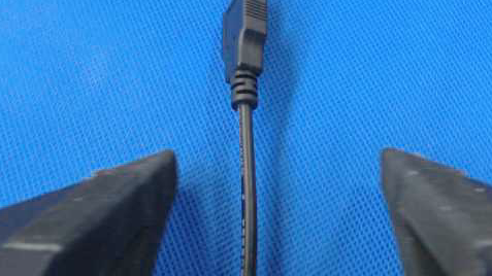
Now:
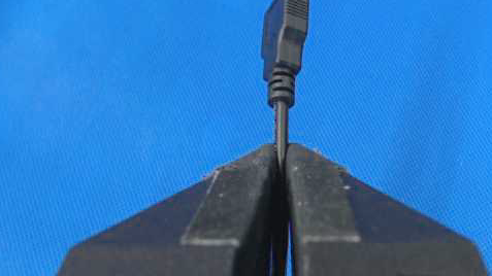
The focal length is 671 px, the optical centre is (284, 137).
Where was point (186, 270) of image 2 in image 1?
on the gripper
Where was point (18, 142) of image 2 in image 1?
out of view
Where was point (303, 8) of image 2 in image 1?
moved
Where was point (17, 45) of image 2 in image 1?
out of view
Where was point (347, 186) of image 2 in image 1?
on the gripper
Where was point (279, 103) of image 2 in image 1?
moved
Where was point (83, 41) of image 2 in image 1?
out of view
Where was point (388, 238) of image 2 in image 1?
on the gripper
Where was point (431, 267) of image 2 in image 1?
on the gripper
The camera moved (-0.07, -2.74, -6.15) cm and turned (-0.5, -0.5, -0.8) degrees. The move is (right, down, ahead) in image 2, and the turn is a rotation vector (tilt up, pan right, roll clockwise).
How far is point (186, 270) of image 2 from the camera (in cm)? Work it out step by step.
Same point in image 1: it moves with the camera, so can't triangulate
Estimated depth ≈ 8.2 cm
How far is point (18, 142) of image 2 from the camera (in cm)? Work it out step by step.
Same point in image 1: out of view, so can't triangulate
Estimated depth ≈ 24.4 cm
